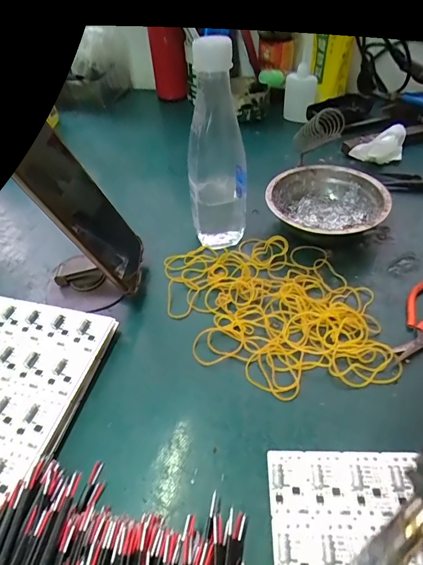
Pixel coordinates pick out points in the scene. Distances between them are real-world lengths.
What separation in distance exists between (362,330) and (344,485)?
128 mm

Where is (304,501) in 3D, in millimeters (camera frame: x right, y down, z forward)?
(59, 140, 239)

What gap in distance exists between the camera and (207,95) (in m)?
0.314

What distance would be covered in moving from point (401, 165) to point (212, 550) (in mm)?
452

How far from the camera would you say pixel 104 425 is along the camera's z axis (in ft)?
0.930

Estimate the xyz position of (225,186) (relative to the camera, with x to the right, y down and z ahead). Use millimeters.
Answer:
(16, -106, 414)

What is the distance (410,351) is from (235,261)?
0.180 m

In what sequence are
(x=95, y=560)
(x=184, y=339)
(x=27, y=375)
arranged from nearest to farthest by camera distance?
(x=95, y=560), (x=27, y=375), (x=184, y=339)

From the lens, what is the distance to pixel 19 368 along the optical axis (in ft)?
0.981

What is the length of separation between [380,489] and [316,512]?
0.045 m

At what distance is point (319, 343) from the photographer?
0.321 m

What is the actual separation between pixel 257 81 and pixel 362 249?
0.341 metres

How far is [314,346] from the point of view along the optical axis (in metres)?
0.319

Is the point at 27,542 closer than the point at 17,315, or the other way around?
the point at 27,542

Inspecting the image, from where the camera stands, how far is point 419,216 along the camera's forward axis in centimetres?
41.2

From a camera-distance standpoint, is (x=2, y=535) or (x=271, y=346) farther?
(x=271, y=346)

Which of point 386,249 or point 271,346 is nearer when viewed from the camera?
point 271,346

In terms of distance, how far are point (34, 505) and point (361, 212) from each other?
15.40 inches

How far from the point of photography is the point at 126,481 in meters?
0.255

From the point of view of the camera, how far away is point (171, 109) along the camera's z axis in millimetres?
667

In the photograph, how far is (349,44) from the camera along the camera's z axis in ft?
1.783

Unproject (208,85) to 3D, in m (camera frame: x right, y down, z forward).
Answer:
(-0.003, -0.163, 0.312)

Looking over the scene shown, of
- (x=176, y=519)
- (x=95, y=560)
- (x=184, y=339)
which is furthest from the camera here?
(x=184, y=339)
